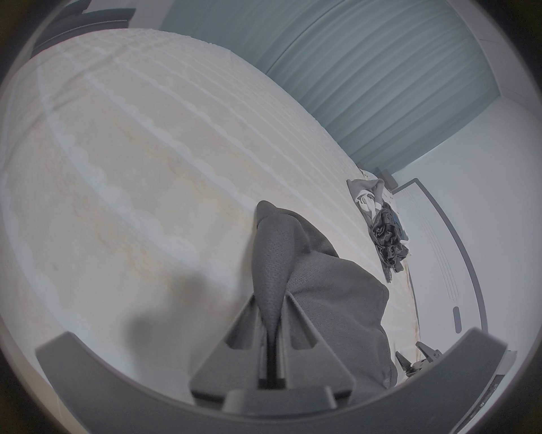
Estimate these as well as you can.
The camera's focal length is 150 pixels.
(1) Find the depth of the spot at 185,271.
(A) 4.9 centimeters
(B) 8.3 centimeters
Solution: B
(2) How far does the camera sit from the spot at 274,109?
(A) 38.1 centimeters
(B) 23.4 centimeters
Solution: A
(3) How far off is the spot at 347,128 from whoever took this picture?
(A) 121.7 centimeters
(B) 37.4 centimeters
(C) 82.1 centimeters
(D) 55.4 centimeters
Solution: A
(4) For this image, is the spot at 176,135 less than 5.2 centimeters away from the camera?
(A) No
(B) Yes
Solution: A
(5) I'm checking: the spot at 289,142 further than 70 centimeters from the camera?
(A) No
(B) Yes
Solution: A
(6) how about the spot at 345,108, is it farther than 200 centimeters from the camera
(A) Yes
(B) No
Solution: B
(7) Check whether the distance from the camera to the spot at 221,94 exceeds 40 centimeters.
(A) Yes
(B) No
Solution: B
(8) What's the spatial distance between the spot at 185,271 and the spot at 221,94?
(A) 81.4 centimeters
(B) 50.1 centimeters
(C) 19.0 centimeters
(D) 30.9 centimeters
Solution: D
